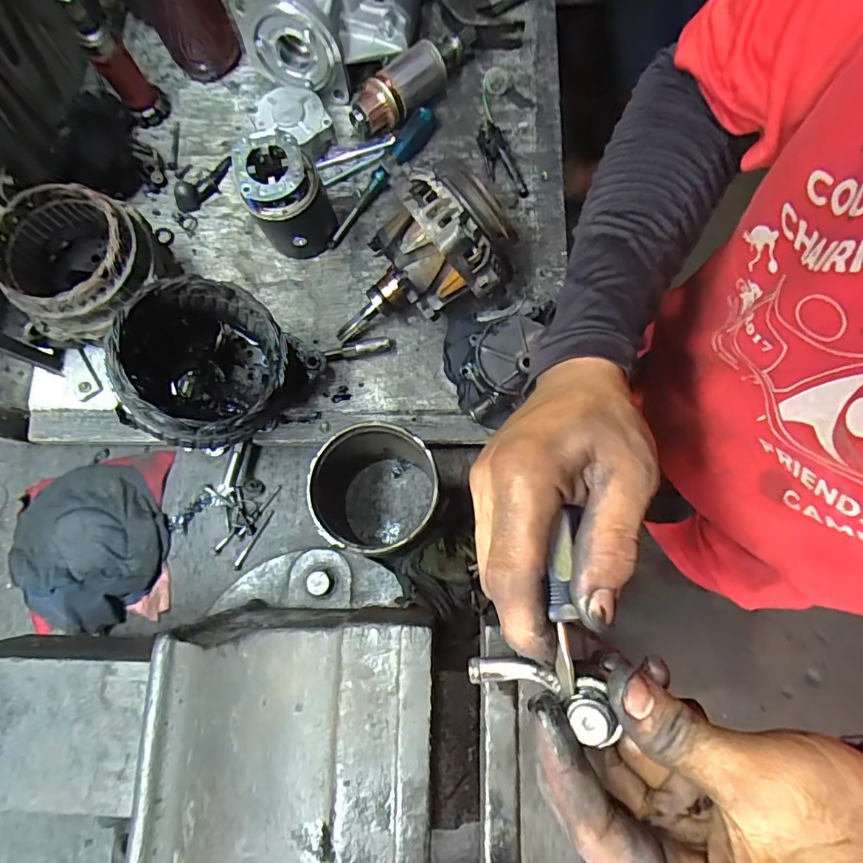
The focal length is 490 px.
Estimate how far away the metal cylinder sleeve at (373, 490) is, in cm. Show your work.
Edge pixels: (374, 422), (374, 559)
True span across the line of sight ≈ 13.0 cm
Span in the image = 559 − 422 = 137 px
Distance from the camera = focal length × true span / span in the image = 490 × 13.0 / 137 = 46.5 cm
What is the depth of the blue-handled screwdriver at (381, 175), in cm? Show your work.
Edge pixels: (436, 114), (329, 244)
True span across the line of sight ≈ 18.8 cm
Span in the image = √((436 − 329)² + (244 − 114)²) = 168 px
Distance from the camera = focal length × true span / span in the image = 490 × 18.8 / 168 = 54.8 cm
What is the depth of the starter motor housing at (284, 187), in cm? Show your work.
Edge pixels: (253, 133), (316, 256)
True span across the line of sight ≈ 14.1 cm
Span in the image = √((316 − 253)² + (256 − 133)²) = 138 px
Distance from the camera = focal length × true span / span in the image = 490 × 14.1 / 138 = 50.1 cm
